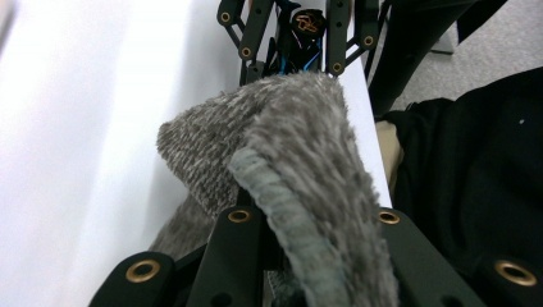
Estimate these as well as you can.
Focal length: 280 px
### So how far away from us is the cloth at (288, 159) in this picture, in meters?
0.071 m, roughly.

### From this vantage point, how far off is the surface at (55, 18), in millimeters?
Somewhere near 230 mm.

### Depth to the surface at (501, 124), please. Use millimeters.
The surface at (501, 124) sits about 292 mm away.

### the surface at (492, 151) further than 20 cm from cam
Yes.

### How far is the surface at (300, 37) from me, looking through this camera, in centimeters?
Somewhere near 17.1 cm.

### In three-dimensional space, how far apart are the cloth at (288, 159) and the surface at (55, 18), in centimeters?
Roughly 26.9 cm in a straight line.

